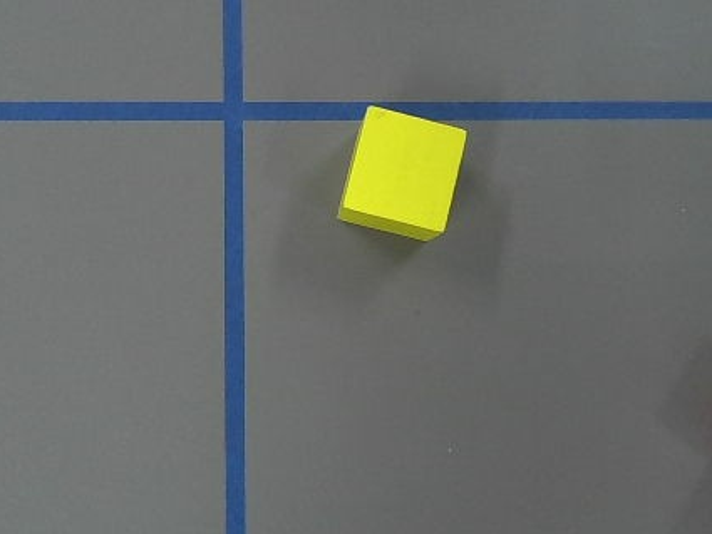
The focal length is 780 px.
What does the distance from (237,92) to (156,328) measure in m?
0.130

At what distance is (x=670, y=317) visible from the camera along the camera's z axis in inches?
16.66

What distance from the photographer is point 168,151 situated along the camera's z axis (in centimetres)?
40.1

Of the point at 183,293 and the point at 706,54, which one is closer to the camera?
the point at 183,293

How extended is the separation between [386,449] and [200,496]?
97 millimetres

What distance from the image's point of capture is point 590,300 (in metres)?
0.419

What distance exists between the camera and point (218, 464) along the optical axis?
1.310 ft

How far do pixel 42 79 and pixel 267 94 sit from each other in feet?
0.382

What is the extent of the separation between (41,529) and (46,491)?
0.75 inches

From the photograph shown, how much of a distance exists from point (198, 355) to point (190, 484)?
2.55 inches

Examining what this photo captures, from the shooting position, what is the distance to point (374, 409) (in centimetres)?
40.7

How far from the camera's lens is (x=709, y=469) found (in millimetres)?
422

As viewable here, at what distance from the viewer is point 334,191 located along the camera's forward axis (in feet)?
1.342

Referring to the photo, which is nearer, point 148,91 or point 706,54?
point 148,91

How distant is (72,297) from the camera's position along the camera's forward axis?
395 mm

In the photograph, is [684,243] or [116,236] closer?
[116,236]

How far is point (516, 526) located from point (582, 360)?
0.093 metres

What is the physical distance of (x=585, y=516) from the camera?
0.416 meters

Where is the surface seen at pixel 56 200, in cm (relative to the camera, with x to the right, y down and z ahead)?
(-15.4, -3.4, 39.5)

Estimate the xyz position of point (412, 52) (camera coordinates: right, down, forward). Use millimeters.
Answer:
(31, -116, 415)

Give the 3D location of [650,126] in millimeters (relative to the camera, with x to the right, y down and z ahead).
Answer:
(161, -77, 426)
